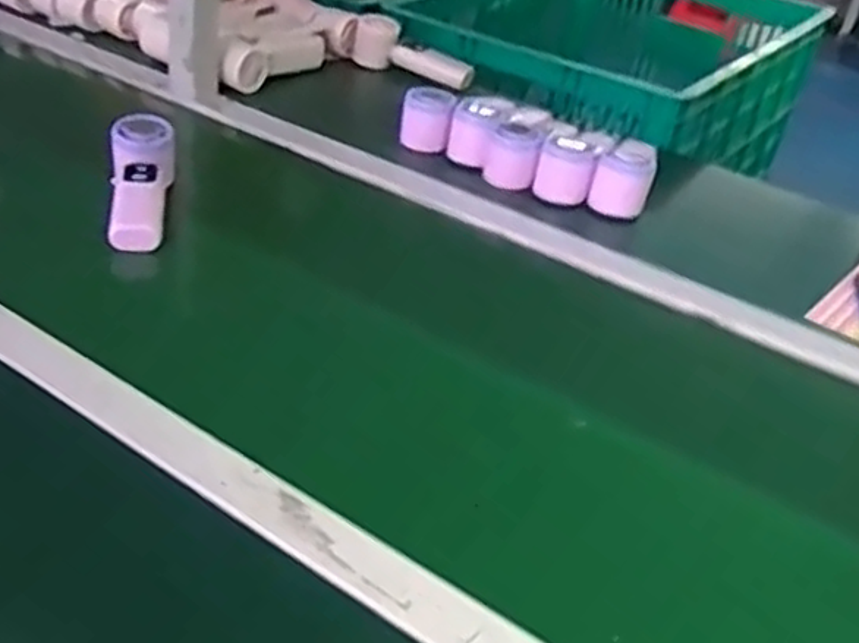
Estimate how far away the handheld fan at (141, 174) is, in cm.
84.9
